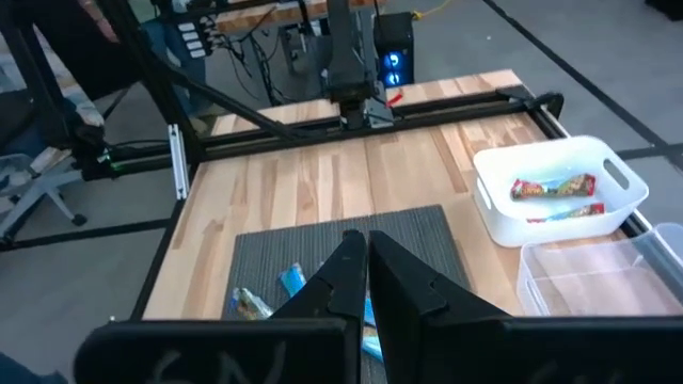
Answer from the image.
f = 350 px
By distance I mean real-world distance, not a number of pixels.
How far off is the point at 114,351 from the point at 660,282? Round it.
That's roughly 0.60 metres.
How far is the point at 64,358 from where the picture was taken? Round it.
Depth: 1.38 metres.
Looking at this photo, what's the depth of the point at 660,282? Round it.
0.44 metres from the camera.
